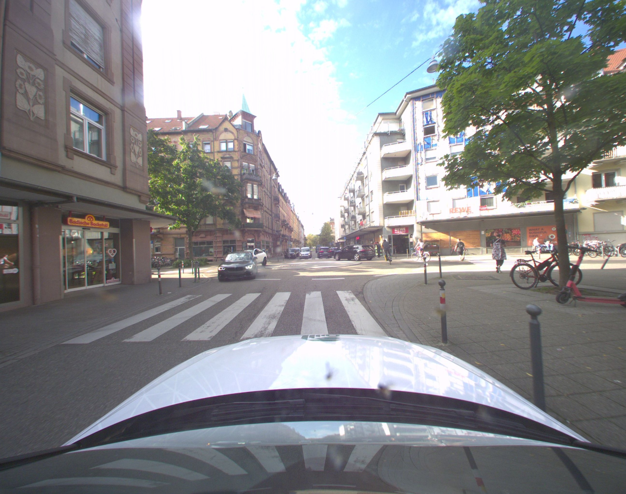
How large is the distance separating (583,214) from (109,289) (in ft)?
109

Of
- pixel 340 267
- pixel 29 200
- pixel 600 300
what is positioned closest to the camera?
pixel 600 300

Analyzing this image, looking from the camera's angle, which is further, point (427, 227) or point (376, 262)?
point (427, 227)

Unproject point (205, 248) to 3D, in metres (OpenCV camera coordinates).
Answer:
(-15.80, 0.41, 33.05)

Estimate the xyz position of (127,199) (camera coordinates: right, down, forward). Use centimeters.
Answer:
(-834, -199, 1030)

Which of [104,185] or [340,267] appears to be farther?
[340,267]

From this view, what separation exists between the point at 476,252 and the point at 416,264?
11.7 metres

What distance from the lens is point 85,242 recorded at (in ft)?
29.2

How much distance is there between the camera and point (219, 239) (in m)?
33.0

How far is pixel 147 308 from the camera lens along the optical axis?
6.08m

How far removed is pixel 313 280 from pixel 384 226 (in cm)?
1978

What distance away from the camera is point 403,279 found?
9758 mm

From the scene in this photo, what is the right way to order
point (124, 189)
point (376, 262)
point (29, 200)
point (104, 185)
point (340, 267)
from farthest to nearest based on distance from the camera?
1. point (376, 262)
2. point (340, 267)
3. point (124, 189)
4. point (104, 185)
5. point (29, 200)

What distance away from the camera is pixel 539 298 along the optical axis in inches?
211

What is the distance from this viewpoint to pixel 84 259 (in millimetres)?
8816

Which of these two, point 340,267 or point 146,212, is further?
point 340,267

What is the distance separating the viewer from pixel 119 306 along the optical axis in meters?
6.48

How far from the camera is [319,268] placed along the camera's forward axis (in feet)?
51.2

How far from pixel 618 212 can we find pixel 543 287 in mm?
23454

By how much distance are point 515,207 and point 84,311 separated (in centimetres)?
2882

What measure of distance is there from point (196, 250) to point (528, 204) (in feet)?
125

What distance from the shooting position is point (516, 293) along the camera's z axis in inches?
233

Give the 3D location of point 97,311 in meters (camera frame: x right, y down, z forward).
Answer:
(-5.60, 1.66, 5.97)
